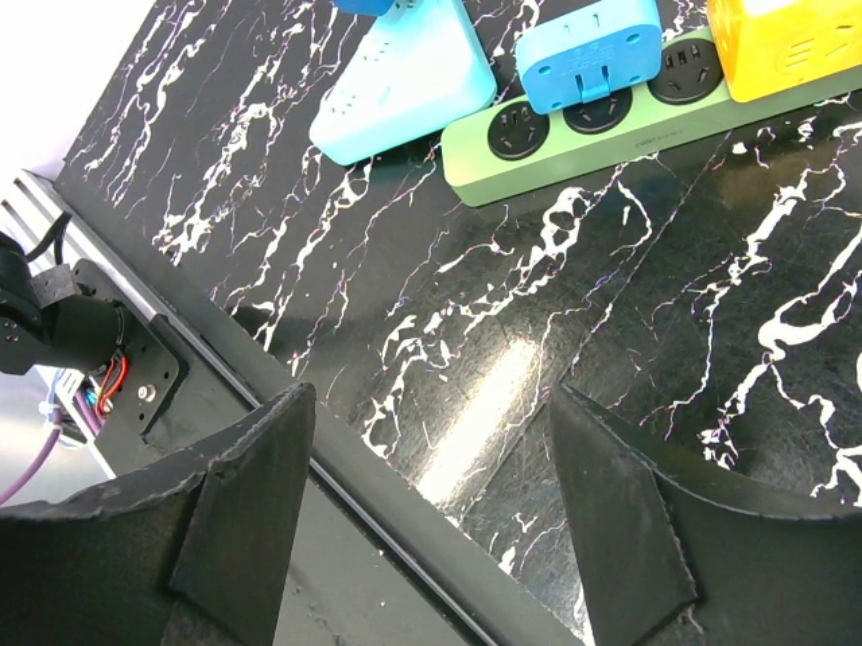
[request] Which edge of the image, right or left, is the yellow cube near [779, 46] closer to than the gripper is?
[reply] Right.
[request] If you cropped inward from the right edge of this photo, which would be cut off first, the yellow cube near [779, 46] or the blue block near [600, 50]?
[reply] The yellow cube.
